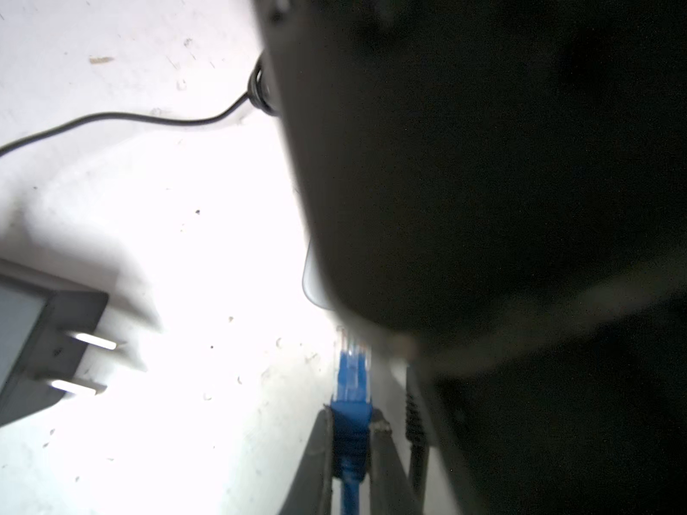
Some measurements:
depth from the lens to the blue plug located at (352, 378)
9.1 centimetres
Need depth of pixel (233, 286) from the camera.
10.9 centimetres
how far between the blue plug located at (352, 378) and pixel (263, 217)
6.5 centimetres
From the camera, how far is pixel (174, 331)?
10.4 centimetres
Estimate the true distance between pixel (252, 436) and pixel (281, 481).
1.8 centimetres
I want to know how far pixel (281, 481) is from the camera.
10.4 centimetres
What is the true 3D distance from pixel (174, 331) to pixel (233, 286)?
2.4 centimetres
